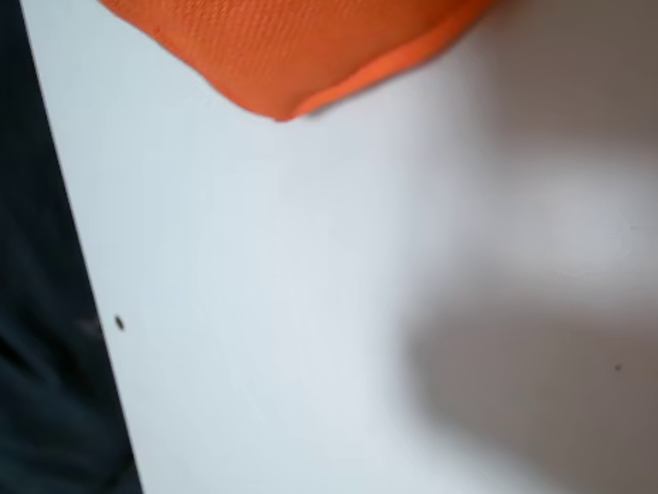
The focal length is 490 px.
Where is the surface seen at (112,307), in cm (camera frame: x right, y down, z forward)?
(-11.1, 3.1, 26.1)

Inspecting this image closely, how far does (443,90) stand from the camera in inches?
4.71

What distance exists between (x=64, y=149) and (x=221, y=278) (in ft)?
0.345

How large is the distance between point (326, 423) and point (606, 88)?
145mm

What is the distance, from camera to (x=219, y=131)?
0.171m

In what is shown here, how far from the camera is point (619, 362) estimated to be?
11.4 cm

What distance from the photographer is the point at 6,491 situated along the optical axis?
0.553 meters

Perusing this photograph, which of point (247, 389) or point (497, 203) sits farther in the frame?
point (247, 389)

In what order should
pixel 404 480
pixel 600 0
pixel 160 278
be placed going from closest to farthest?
pixel 600 0 < pixel 404 480 < pixel 160 278

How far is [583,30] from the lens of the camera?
9.9cm

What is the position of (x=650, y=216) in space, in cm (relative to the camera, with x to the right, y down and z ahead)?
(6.8, -0.7, 10.1)

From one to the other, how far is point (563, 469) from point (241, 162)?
0.136 m

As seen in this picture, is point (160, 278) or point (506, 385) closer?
point (506, 385)

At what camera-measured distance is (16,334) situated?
0.417 meters

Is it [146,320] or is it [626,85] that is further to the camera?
[146,320]

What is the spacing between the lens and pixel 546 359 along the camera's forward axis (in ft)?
0.409

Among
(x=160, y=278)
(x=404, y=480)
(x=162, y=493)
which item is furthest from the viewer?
(x=162, y=493)

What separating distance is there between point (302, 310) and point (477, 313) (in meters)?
0.065

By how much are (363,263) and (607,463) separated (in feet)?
0.282

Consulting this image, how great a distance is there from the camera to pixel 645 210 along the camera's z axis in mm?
101

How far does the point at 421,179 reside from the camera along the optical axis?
13.0 centimetres

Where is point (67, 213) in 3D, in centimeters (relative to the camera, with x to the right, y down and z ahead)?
(-19.1, -2.4, 37.8)

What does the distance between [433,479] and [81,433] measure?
0.436m
